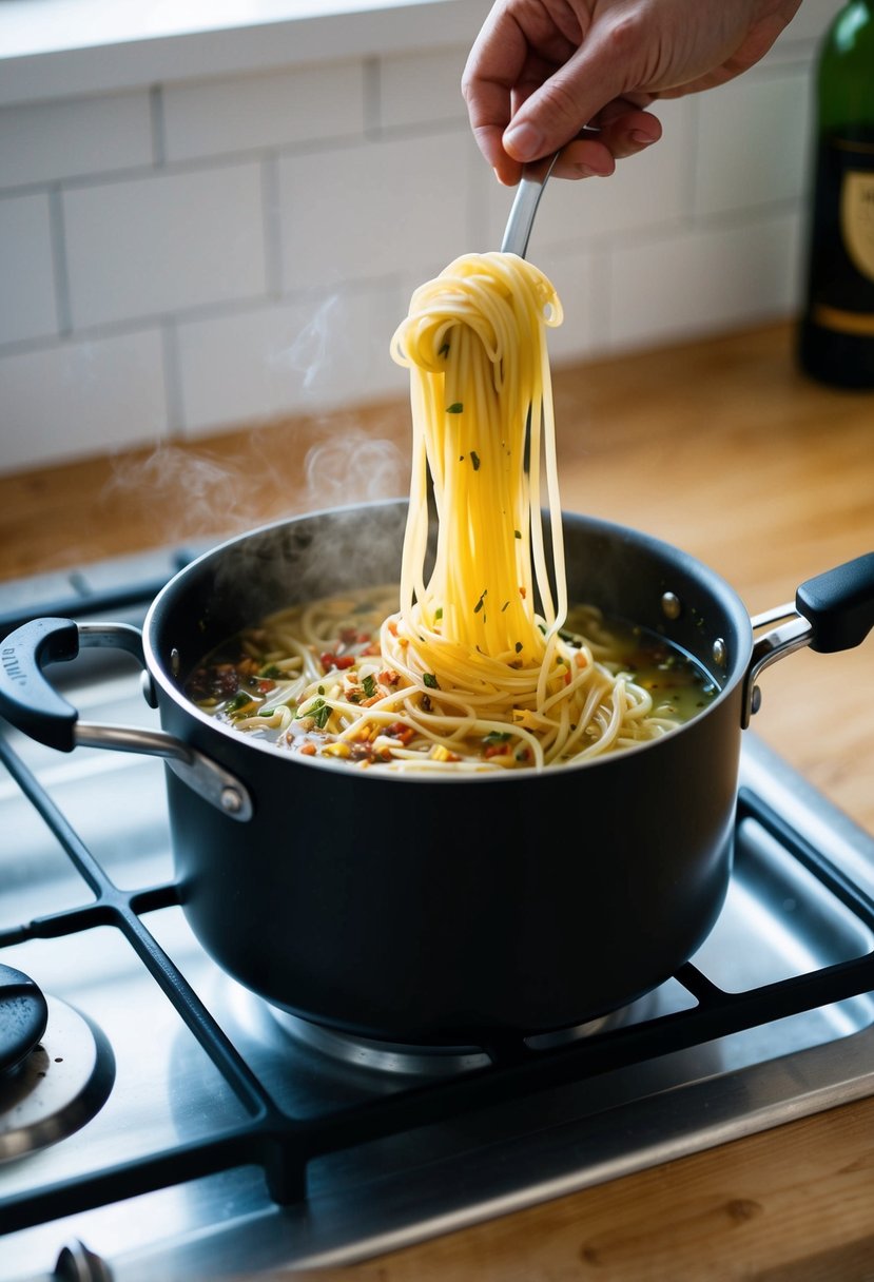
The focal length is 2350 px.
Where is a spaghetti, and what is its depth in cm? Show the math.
Pixel: (479, 583)
Edge pixels: (432, 768), (517, 256)
Apparent span = √((517 − 432)² + (768 − 256)²) = 519 px
Actual span ≈ 20.5 cm
Distance = focal length × actual span ÷ apparent span = 2350 × 20.5 ÷ 519 = 92.8 cm
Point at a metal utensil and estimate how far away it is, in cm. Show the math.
Pixel: (525, 204)
Edge pixels: (509, 253), (543, 156)
Apparent span = √((543 − 509)² + (253 − 156)²) = 103 px
Actual span ≈ 3.9 cm
Distance = focal length × actual span ÷ apparent span = 2350 × 3.9 ÷ 103 = 89.0 cm
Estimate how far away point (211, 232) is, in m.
1.278
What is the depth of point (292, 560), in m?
0.966
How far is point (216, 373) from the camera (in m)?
1.325
